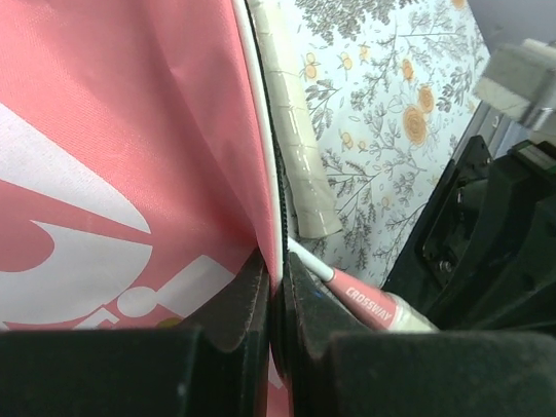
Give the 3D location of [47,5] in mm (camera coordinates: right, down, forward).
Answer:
(-83, -73, 144)

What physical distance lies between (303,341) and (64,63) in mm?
134

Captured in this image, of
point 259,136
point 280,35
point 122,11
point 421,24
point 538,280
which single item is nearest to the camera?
point 259,136

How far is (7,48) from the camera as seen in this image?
0.14 metres

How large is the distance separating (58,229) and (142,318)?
0.05 metres

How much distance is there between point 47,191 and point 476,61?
522 mm

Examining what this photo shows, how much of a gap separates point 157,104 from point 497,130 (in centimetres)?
51.0

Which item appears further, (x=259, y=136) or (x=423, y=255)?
(x=423, y=255)

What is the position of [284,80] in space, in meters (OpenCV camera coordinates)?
(0.004, -0.084, 0.265)

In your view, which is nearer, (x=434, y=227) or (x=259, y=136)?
(x=259, y=136)

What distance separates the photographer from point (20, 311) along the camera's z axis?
0.508 feet

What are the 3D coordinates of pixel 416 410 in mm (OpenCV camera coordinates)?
(10, 15, 30)

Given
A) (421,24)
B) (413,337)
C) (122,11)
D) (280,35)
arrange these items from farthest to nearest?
(421,24) > (280,35) > (122,11) > (413,337)

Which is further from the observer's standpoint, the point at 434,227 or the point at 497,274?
the point at 434,227

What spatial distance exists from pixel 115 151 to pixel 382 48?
0.30 m

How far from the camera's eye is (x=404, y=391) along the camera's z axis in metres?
0.03

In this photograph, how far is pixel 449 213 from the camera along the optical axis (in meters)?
0.41

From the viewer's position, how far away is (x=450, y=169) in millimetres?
435

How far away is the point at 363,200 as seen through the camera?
335 mm

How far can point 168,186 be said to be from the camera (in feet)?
0.51

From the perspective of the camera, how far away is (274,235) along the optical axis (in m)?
0.12

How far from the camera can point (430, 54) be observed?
43.0 cm

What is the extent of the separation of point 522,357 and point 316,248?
26.4cm
